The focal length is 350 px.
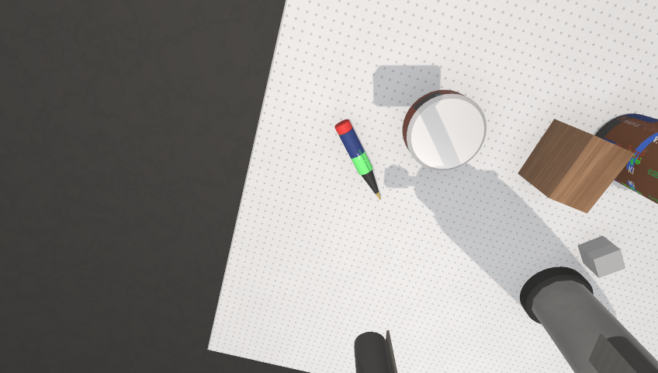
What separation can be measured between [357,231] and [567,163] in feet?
0.810

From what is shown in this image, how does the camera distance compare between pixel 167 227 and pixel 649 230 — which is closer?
pixel 649 230

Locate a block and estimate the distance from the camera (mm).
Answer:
(573, 165), 355 mm

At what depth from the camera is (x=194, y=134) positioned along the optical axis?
1.339m

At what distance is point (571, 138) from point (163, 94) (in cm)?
127.9

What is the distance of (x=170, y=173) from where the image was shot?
140.6cm

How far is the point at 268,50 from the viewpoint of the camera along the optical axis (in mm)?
1214

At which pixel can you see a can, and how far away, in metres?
[444,130], 0.376 metres

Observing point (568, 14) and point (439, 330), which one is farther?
point (439, 330)

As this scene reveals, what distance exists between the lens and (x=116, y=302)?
66.17 inches

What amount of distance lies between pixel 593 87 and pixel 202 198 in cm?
134.3

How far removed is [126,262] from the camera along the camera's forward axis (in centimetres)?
158.4

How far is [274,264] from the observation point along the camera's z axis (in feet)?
1.615

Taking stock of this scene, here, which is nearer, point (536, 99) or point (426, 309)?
point (536, 99)

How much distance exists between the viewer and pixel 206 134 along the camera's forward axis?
1.339 metres

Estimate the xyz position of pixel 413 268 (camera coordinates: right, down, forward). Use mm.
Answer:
(118, 114, 492)

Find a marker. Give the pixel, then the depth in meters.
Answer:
[357, 153], 0.405 meters

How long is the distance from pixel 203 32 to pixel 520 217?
3.746ft

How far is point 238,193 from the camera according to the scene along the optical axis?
4.719 feet

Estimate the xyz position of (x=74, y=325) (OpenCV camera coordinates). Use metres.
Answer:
(-1.254, 0.681, 1.743)
